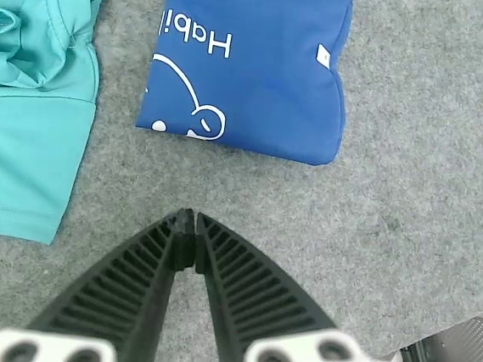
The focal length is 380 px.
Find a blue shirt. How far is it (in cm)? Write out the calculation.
Position in the image: (253, 64)
Edge pixels: (159, 30), (336, 68)
Size in pixels = √((336 − 159)² + (68 − 30)²) = 181 px
Actual size ≈ 14.3 cm
Depth = focal length × actual size ÷ size in pixels = 380 × 14.3 ÷ 181 = 30.0 cm
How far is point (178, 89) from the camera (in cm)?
27.5
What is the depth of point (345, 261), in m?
0.322
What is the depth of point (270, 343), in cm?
7.3
